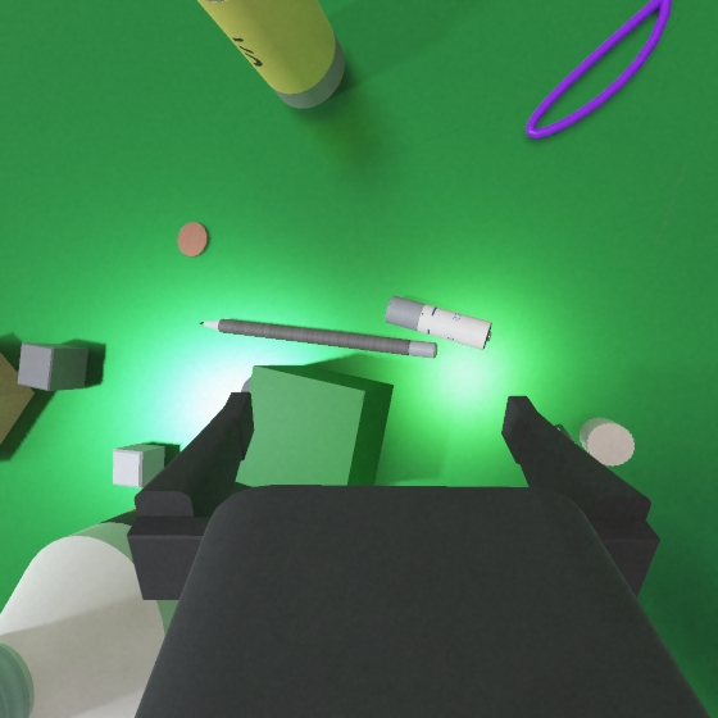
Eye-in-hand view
Prompt: Of the cap seen at <607, 441> and the pen seen at <326, 337>, which lies nearer to the camera?
Response: The cap.

Prompt: How far is the battery seen at <439, 322> from where the picture was taken?
Response: About 22 centimeters.

Prompt: Compare the depth of the coin seen at <192, 239> and pixel <696, 459>. Which is farther?
Response: The coin seen at <192, 239>.

Prompt: What is the distance between the camera and the bottle seen at <81, 628>?
Response: About 15 centimeters.

